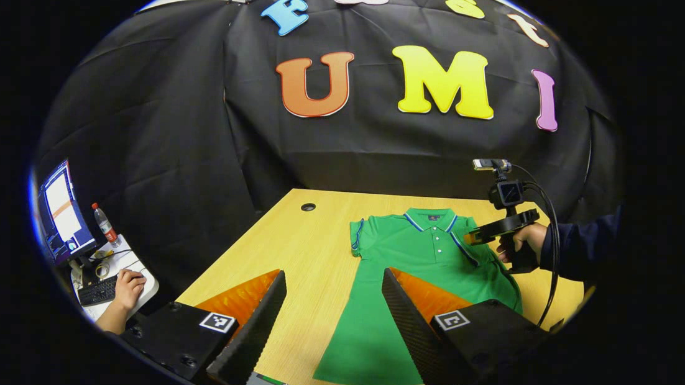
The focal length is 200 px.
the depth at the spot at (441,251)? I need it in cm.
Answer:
Estimated at 43.7 cm.
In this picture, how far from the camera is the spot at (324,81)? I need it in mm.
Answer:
Close to 605 mm.
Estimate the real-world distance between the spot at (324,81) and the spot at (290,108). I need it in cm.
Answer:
Close to 17.6 cm.
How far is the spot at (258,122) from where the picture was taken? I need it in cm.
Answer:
I'd say 69.3 cm.
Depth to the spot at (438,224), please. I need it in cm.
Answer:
Its depth is about 53.7 cm.
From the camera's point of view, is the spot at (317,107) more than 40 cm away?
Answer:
yep
